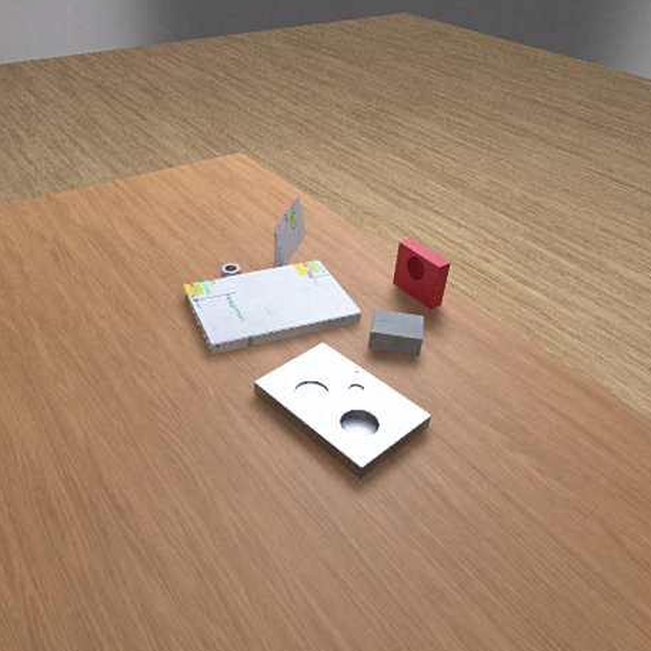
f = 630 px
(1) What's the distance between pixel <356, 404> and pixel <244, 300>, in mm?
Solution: 232
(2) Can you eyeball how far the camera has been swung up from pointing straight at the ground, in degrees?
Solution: 53
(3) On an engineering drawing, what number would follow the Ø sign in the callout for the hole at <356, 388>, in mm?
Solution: 18
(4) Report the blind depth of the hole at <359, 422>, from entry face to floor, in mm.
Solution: 14
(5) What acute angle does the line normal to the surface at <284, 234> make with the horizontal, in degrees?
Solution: 13
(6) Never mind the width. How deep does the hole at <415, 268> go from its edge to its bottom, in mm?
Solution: 15
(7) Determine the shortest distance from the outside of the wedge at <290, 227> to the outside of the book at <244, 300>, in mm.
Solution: 15
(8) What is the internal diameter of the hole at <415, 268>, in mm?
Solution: 34
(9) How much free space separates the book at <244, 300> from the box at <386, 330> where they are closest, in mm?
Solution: 15
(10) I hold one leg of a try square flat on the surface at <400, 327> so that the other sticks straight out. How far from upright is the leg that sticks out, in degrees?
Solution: 0
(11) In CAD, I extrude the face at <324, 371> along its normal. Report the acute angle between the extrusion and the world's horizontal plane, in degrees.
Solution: 90
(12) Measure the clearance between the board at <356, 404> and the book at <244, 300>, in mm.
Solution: 43
